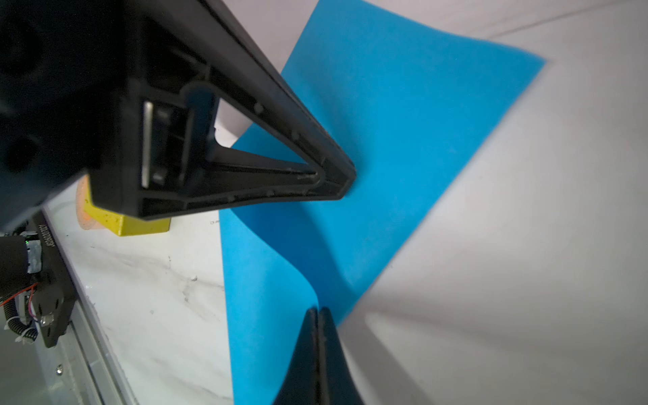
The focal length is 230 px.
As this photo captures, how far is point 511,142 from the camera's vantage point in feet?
0.246

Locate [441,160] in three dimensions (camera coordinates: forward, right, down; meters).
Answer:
(0.084, 0.047, -0.011)

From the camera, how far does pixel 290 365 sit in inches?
2.56

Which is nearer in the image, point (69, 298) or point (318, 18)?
point (318, 18)

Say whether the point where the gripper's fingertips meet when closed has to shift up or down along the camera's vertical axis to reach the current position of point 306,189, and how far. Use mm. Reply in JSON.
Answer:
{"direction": "up", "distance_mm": 52}

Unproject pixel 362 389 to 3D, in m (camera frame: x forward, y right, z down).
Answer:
(0.095, 0.020, 0.078)

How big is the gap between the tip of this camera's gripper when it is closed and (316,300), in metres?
0.012

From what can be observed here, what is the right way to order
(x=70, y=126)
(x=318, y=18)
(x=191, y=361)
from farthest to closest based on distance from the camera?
(x=191, y=361) → (x=318, y=18) → (x=70, y=126)

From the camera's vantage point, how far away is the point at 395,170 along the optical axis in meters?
0.092

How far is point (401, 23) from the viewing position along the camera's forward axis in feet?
0.307

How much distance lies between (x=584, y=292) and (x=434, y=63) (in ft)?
0.273

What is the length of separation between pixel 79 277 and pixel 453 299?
32.9 cm

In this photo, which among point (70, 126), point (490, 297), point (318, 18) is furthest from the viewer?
point (318, 18)

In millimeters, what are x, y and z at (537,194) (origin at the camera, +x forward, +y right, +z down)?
(72, 71, 1)

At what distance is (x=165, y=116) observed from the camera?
6.1cm

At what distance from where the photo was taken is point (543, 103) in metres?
0.072

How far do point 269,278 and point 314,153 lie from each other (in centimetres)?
7.1

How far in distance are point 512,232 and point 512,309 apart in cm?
2.3

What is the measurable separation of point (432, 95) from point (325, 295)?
0.298 ft

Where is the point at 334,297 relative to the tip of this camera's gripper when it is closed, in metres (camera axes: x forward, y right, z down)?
(0.009, 0.009, -0.005)

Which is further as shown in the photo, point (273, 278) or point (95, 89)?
point (273, 278)

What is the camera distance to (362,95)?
10.0cm

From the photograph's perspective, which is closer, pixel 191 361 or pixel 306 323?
pixel 306 323

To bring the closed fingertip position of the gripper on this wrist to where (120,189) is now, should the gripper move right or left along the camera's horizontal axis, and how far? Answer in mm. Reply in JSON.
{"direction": "left", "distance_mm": 59}

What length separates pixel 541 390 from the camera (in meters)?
0.070

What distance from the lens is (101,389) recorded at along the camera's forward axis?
0.649 feet

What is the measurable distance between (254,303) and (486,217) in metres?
0.113
